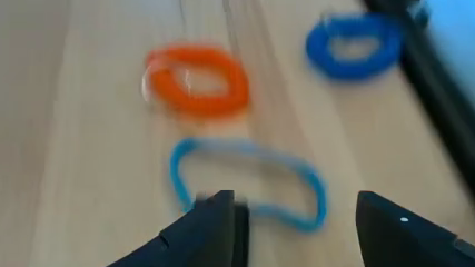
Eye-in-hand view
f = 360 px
> To switch this shot from landscape to portrait, suppose you rotate it a quarter turn to the left, counterclockwise. Would the blue coil at x=354, y=43 then sit below or above the orange coil at x=198, y=81?
above
> Of the blue coil at x=354, y=43 and the orange coil at x=198, y=81, how many sit further left in the photo than the orange coil at x=198, y=81: none or one?
none
